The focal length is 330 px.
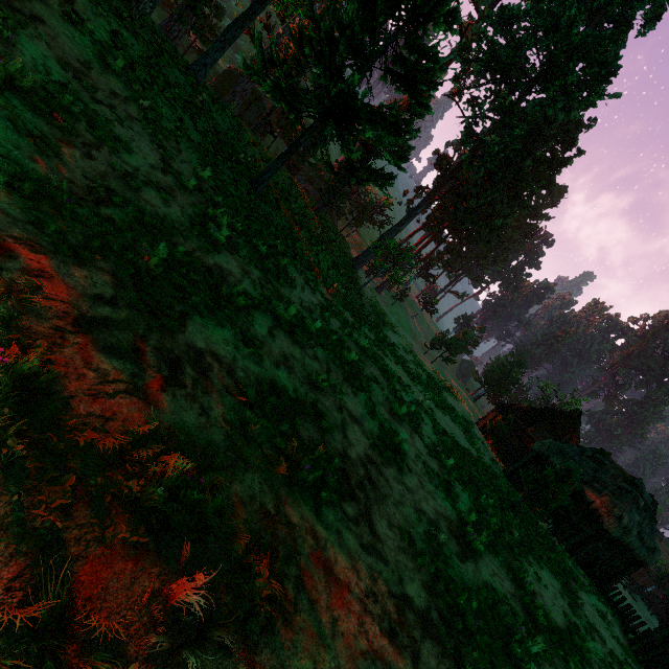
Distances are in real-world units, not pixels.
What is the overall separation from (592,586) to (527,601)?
12.8 metres

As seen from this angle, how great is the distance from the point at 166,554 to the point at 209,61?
21299mm

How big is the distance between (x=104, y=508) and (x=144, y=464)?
49 cm

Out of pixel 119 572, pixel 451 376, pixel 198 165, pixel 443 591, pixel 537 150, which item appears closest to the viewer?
pixel 119 572

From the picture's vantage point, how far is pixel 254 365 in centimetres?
651

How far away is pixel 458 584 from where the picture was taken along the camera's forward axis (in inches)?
268

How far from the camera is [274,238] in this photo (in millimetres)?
15281

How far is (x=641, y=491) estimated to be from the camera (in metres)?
20.9

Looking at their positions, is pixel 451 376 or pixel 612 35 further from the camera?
pixel 451 376

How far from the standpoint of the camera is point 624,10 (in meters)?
27.1

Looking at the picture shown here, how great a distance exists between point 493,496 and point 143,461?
53.6ft

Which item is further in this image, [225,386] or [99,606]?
[225,386]

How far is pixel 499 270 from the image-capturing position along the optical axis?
70500 mm

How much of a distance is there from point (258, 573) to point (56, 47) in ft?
41.9

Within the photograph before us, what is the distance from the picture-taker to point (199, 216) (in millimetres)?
9781

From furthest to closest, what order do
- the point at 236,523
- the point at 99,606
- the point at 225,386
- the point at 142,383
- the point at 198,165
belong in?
the point at 198,165 → the point at 225,386 → the point at 142,383 → the point at 236,523 → the point at 99,606

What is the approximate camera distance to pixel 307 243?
20.0 m

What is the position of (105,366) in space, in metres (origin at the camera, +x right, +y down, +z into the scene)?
(-2.35, 0.33, 3.42)

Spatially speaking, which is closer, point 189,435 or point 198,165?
point 189,435

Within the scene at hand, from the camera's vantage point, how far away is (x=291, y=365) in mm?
7895

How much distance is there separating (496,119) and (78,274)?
37.4 metres

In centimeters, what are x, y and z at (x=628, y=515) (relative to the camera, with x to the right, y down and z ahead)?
(1687, 1039, 1917)

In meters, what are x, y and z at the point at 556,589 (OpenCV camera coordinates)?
(8.05, 9.22, 12.12)
